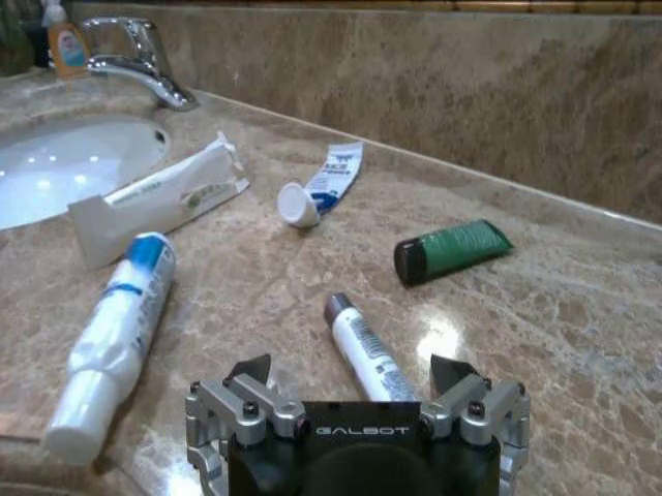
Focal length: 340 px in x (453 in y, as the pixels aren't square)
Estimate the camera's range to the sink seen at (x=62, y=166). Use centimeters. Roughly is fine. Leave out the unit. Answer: 65
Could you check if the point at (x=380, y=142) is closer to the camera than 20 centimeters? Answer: no
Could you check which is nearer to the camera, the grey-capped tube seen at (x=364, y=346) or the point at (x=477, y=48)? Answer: grey-capped tube seen at (x=364, y=346)
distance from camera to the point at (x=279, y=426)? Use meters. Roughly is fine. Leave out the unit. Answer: 0.12
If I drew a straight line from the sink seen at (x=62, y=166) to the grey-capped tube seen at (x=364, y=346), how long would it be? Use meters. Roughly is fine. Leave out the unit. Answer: 0.73
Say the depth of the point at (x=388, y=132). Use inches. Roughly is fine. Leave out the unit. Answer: 17
